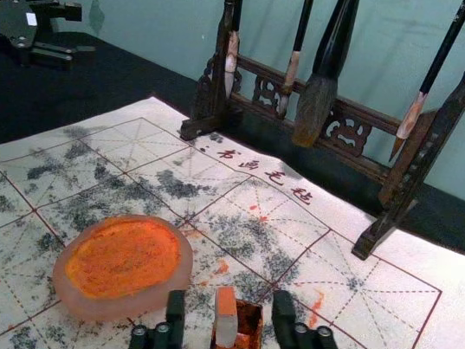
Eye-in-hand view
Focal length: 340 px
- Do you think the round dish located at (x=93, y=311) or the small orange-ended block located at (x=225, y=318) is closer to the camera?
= small orange-ended block
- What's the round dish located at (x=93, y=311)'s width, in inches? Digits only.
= 4
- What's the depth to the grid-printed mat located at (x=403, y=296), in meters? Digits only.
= 0.27
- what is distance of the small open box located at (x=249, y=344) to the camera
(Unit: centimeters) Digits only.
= 21
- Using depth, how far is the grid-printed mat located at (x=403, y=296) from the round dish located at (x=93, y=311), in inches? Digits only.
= 9
